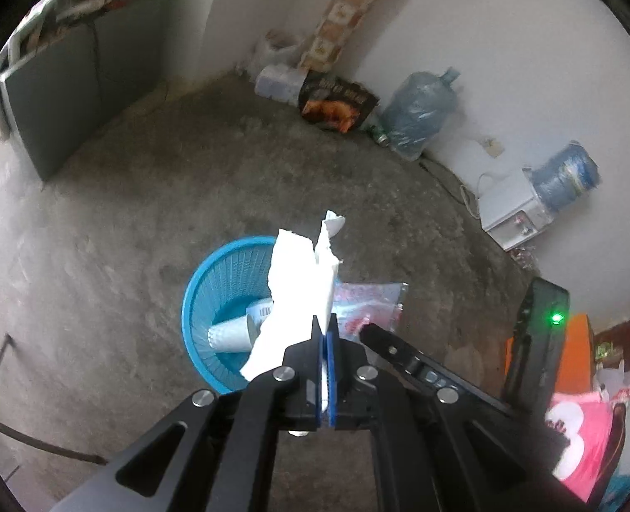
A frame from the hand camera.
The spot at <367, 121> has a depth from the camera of 98.6 cm.
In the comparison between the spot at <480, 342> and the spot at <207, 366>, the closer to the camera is the spot at <207, 366>.
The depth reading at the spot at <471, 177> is 121.1 cm.
